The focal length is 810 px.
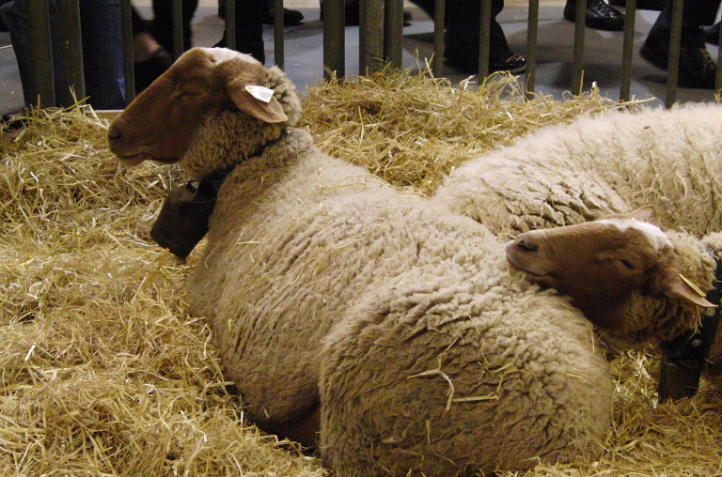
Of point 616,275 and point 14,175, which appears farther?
point 14,175

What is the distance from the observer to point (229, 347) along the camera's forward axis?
313 centimetres

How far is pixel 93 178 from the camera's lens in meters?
4.72

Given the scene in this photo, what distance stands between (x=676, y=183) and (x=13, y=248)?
10.7 feet

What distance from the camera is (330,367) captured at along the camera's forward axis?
2605 mm

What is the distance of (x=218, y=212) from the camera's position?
11.8ft

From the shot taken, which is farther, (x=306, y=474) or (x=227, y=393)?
(x=227, y=393)

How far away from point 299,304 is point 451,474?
32.0 inches

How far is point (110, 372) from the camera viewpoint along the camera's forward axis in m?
2.94

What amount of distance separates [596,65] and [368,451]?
647 cm

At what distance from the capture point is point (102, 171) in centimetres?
478

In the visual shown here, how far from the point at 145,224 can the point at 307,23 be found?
5614 millimetres

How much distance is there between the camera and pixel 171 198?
3.67m

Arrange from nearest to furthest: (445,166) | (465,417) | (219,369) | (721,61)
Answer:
(465,417)
(219,369)
(445,166)
(721,61)

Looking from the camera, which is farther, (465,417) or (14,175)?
(14,175)

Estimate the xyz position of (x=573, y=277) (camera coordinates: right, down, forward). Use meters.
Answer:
(0.71, 0.13, 2.71)

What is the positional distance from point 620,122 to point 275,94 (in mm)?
1583

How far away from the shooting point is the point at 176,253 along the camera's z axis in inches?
146

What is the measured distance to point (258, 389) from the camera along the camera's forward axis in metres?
2.99

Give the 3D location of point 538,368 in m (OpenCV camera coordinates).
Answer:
(0.53, 0.39, 2.40)

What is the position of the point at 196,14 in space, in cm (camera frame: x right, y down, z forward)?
(-154, -211, 762)

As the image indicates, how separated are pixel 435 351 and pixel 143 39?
5.12 m

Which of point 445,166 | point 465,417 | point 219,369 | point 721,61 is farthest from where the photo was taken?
point 721,61
